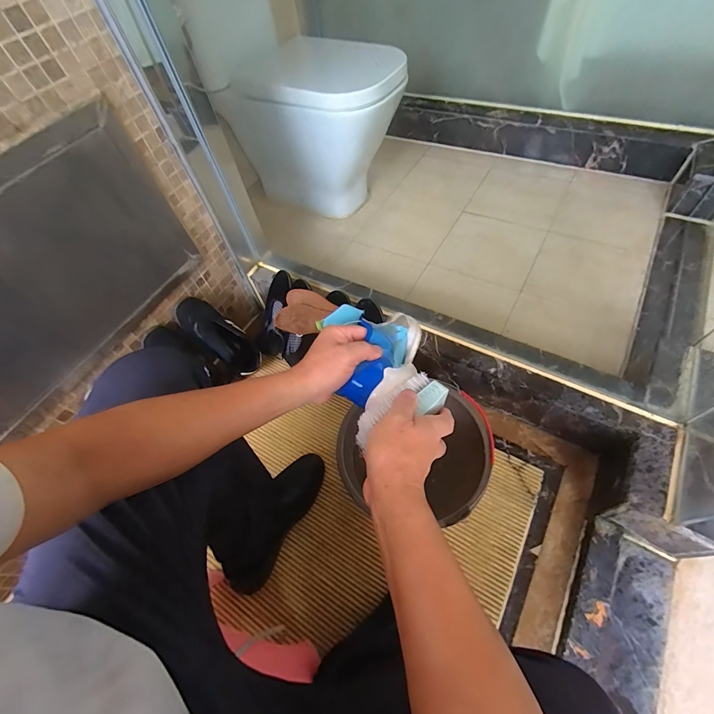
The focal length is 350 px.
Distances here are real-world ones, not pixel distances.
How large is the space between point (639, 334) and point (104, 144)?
128.5cm

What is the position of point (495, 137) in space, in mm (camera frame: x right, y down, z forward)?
(572, -904, 1445)

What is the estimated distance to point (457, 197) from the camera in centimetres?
134.0

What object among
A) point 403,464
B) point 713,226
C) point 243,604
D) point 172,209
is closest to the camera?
point 403,464

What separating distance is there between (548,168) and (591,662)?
5.101 feet

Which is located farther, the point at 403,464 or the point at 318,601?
the point at 318,601

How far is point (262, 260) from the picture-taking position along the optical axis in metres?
1.046

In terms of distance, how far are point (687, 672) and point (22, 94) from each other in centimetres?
139.6

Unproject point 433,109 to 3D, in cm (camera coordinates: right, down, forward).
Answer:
(32.9, -105.9, 150.2)

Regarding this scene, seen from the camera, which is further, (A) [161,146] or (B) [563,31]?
(B) [563,31]

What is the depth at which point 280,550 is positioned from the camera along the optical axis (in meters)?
0.731

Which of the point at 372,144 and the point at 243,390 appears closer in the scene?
the point at 243,390

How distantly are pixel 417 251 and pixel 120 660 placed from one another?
116.2 cm

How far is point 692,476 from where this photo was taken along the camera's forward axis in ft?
1.953

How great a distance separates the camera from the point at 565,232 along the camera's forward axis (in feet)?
3.921

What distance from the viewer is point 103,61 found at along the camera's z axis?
597mm

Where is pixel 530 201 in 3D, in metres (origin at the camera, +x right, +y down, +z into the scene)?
(0.641, -0.573, 1.295)

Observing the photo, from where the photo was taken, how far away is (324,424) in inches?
34.85

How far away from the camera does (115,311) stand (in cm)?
72.7

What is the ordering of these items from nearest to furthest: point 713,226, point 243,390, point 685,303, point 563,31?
point 243,390 → point 685,303 → point 713,226 → point 563,31

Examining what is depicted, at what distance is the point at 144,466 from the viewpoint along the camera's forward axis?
1.158 ft

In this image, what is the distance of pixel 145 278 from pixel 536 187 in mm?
1374

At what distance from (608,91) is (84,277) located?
1.768m
